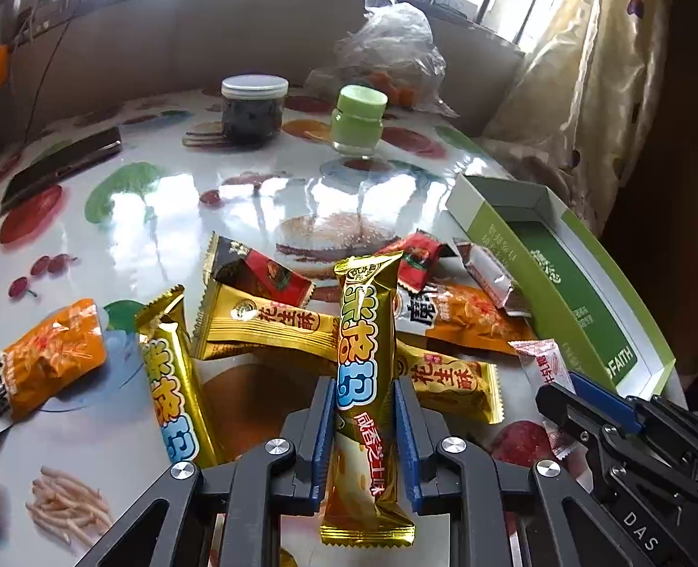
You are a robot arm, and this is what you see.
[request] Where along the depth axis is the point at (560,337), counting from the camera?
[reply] About 6.8 in from the camera.
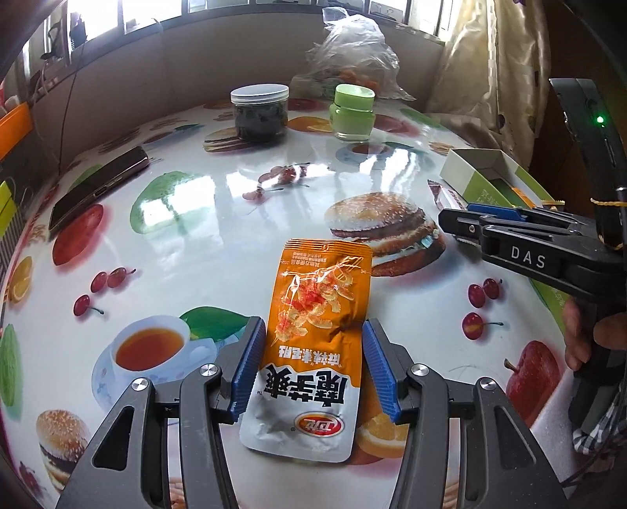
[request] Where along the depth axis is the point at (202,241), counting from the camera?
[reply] About 6.3 in from the camera.
